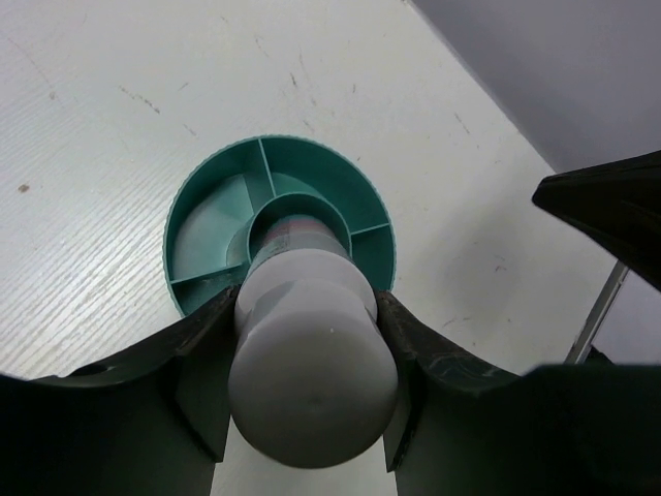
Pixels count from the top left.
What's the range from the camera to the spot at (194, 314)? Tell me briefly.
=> 11.4 centimetres or so.
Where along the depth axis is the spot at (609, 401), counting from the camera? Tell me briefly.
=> The spot at (609, 401) sits about 3.5 centimetres away.
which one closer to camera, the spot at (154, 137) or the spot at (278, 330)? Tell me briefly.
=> It looks like the spot at (278, 330) is nearer.
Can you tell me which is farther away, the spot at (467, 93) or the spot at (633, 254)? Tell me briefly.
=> I'd go with the spot at (467, 93).
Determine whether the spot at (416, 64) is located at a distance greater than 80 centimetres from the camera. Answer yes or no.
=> No
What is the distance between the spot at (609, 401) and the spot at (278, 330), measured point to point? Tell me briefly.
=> Approximately 6.8 centimetres.
